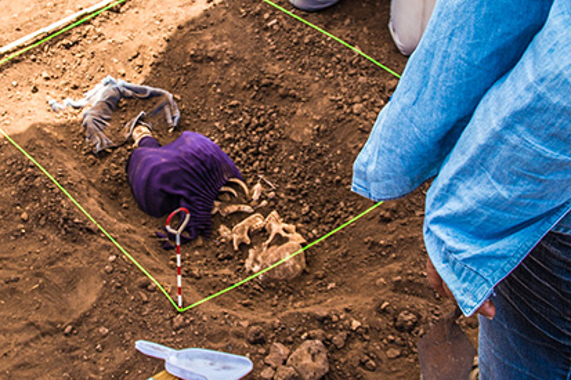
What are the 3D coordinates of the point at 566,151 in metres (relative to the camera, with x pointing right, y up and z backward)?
(0.39, 0.06, -1.10)

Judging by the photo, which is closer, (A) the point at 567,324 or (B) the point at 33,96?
(A) the point at 567,324

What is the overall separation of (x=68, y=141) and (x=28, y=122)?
0.74 feet

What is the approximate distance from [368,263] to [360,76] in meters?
1.10

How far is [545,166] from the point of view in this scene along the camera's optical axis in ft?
3.72

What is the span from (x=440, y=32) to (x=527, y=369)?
2.18ft

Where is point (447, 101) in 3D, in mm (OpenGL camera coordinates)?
(268, 151, -1297)

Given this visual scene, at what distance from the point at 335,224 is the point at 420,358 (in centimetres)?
89

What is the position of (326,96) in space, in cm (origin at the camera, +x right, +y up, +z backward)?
(19, 46, -365)

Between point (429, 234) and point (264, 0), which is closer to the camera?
point (429, 234)

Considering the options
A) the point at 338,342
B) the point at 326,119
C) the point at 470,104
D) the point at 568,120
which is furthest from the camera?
the point at 326,119

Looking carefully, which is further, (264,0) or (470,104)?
(264,0)

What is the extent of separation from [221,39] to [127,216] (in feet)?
3.97

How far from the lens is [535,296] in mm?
1407

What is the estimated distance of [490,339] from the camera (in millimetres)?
1610

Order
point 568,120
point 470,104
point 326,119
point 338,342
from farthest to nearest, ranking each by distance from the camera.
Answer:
point 326,119 → point 338,342 → point 470,104 → point 568,120

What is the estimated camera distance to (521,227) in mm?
1262

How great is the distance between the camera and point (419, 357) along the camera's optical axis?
251 centimetres

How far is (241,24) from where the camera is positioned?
157 inches

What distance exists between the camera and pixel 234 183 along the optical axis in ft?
10.9

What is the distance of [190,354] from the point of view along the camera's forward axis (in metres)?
2.48

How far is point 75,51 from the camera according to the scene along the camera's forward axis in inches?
150

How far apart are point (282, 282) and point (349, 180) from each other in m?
0.64
